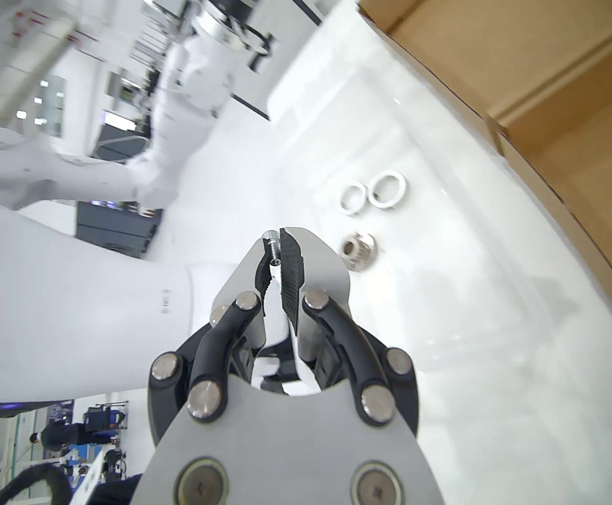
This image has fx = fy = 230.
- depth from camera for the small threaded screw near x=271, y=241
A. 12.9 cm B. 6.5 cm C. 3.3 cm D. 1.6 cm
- A
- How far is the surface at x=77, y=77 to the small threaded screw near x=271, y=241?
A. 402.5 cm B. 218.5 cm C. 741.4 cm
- C
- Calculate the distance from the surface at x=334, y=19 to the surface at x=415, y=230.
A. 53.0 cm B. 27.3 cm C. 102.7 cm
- A
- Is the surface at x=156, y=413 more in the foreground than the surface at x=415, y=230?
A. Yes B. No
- A
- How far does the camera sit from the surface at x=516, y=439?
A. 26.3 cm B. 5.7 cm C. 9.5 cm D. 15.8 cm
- D
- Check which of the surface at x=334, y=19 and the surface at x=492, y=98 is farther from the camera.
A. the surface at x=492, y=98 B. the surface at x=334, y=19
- B
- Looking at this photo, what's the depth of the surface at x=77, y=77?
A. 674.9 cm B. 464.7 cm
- B
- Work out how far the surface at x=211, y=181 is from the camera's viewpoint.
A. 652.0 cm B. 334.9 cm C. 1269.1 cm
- B
